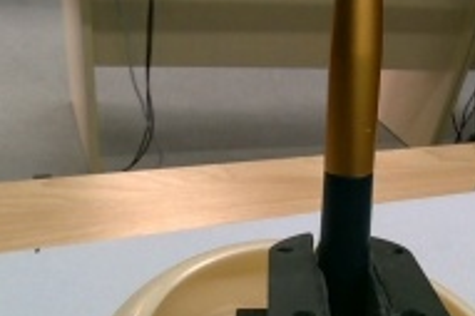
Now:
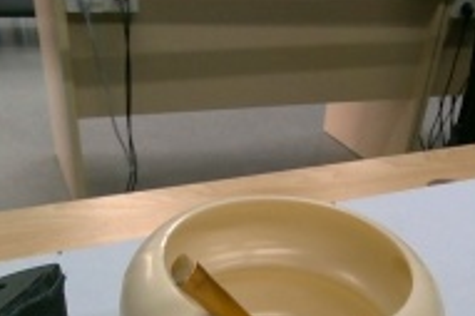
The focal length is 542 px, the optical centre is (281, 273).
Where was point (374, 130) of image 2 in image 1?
[405, 102]
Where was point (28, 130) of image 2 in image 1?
[44, 73]
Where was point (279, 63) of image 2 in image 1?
[312, 22]
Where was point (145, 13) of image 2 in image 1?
out of view
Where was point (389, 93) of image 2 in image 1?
[425, 63]
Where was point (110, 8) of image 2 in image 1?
out of view
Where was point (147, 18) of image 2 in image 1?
out of view
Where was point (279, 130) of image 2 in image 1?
[305, 93]
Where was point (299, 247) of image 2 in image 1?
hidden
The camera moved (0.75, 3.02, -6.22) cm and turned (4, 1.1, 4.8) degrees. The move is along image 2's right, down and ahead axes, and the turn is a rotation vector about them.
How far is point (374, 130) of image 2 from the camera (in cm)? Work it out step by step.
Same point in image 1: (405, 102)
Lens distortion: small
Corrected for the turn = (405, 102) rotated by (-4, -1.1, -4.8) degrees = (379, 134)
Disparity in x = 379 - 374 = 5 px, too small to triangulate
Depth ≈ 209.1 cm
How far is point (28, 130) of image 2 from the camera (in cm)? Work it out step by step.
Same point in image 1: (44, 73)
Lens distortion: small
Corrected for the turn = (44, 73) rotated by (-4, -1.1, -4.8) degrees = (23, 134)
Disparity in x = 23 - 28 = -5 px, too small to triangulate
Depth ≈ 219.4 cm
